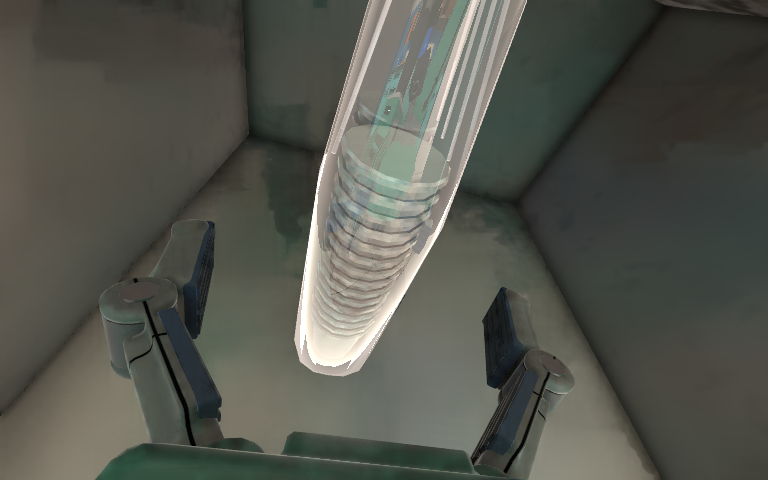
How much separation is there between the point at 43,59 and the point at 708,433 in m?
0.469

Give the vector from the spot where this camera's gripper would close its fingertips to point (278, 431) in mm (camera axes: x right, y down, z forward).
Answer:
(-58, 105, 49)

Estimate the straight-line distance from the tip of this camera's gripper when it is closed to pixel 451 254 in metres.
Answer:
0.238

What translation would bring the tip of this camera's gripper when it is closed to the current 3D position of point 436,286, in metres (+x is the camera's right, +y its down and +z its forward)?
(0.066, 0.034, 0.174)

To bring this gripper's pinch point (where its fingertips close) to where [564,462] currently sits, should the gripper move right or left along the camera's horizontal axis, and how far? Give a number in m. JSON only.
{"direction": "right", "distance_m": 0.148}

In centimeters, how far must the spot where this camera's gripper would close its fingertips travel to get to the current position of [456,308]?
18.9

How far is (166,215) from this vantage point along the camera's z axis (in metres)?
0.251

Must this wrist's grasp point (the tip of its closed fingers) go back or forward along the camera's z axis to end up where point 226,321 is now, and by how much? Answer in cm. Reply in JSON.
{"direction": "forward", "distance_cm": 8.7}

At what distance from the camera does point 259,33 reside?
0.322 m

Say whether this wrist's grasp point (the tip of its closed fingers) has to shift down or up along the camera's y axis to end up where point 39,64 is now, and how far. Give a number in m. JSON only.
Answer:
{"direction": "up", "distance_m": 0.100}

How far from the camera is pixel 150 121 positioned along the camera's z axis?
20.7cm

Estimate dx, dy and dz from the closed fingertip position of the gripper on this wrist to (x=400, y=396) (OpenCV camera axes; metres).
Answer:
(0.022, 0.103, 0.084)

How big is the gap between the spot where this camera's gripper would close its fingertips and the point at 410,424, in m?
0.141

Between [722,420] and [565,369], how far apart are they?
0.761ft

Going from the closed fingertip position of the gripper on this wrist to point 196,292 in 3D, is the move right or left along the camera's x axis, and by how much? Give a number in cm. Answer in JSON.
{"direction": "left", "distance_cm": 4.5}

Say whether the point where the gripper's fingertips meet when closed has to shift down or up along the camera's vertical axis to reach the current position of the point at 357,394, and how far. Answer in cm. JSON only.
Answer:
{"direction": "down", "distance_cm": 9.7}

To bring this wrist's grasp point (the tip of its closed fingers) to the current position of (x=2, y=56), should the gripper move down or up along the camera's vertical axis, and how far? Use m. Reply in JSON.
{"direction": "up", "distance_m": 0.095}

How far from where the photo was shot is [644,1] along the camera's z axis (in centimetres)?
29.7

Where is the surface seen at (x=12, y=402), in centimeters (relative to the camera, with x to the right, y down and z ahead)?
(-20.4, 8.9, 15.1)

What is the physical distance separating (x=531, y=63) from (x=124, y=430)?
499 mm
